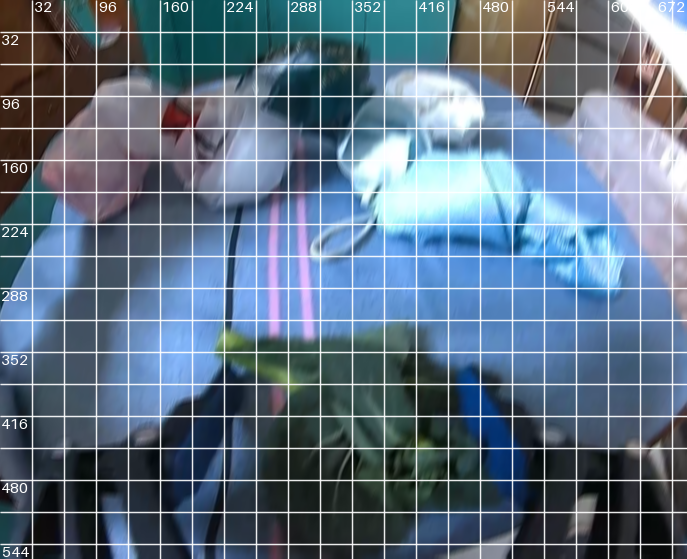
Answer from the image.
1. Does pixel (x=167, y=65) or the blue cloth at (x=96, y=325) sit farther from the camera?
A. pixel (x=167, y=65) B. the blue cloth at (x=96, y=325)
A. pixel (x=167, y=65)
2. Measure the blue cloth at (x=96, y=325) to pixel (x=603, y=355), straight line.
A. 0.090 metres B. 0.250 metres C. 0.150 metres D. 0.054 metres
B. 0.250 metres
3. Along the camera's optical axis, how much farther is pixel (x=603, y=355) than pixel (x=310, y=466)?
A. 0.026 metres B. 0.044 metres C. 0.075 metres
A. 0.026 metres
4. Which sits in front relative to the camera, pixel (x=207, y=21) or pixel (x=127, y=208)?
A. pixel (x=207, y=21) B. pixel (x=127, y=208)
B. pixel (x=127, y=208)
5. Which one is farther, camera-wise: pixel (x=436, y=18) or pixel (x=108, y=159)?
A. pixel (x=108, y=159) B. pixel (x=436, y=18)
B. pixel (x=436, y=18)
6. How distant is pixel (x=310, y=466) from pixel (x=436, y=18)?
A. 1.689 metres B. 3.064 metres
A. 1.689 metres
